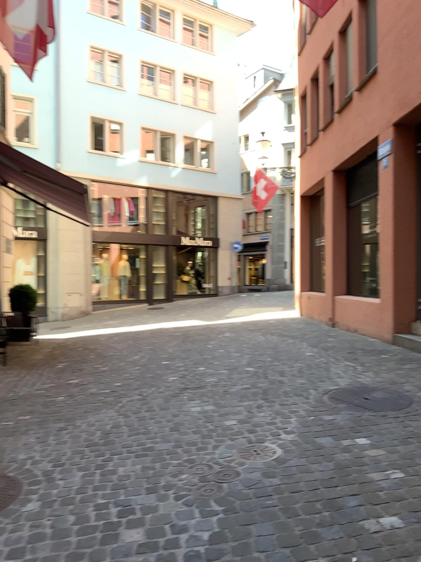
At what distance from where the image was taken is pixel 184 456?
2979mm

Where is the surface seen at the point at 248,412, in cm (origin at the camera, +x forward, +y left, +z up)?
(378, -29, -107)

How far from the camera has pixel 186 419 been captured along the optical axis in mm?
3697

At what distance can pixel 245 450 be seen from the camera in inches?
119

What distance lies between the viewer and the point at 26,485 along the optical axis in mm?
2705

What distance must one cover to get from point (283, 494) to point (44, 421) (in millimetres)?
2276

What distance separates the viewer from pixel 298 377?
4.78m

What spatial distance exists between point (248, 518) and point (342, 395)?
2137 mm

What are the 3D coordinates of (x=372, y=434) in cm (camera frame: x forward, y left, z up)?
(316, -109, -104)

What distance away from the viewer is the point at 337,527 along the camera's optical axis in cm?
212

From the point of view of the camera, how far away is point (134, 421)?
3.71 metres

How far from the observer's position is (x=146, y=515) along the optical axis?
2303 millimetres

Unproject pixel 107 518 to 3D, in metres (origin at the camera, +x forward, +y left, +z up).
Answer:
(2.30, 0.51, -1.17)

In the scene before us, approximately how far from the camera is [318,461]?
2801mm
